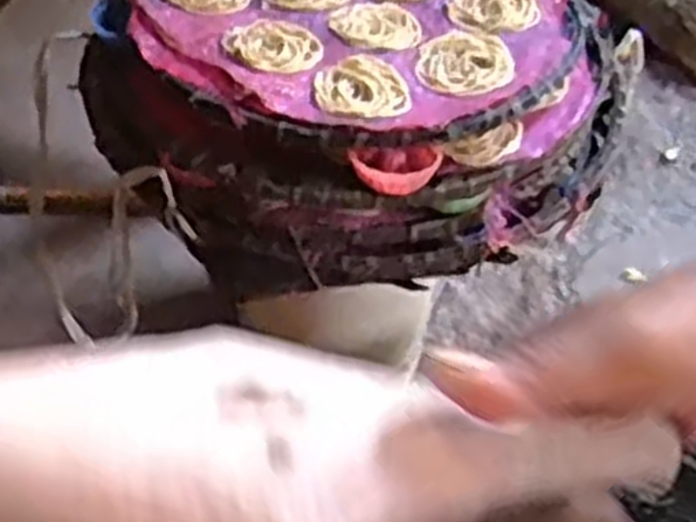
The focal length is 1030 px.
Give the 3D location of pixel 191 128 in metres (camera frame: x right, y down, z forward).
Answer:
(-0.117, -0.099, 0.757)

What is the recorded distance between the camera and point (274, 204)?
730 mm

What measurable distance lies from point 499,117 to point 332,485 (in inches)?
20.46

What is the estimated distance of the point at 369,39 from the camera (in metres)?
0.78

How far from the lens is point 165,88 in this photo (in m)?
0.74

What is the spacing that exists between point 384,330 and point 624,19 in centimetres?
77.1

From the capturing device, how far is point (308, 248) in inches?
28.54

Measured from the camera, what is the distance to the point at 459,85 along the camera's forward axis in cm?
74.7

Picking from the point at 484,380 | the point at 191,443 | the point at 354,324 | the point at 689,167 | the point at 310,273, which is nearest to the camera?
the point at 191,443

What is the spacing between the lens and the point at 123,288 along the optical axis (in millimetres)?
831

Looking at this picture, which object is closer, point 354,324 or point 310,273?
point 310,273

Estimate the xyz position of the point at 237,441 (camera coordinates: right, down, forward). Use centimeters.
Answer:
(-2.6, 4.2, 24.0)

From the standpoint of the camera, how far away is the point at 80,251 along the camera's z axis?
3.828ft

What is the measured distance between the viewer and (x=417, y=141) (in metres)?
0.71

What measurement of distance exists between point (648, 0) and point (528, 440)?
4.436ft

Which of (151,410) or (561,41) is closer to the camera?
(151,410)

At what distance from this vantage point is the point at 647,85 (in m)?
1.48

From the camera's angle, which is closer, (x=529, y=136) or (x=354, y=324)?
(x=529, y=136)

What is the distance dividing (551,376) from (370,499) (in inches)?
2.32

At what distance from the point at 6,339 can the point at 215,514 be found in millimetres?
896

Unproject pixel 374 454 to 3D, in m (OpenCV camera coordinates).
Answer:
(0.006, 0.048, 0.260)

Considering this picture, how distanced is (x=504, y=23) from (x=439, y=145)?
0.14 meters

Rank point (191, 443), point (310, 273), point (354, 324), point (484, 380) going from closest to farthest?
point (191, 443), point (484, 380), point (310, 273), point (354, 324)
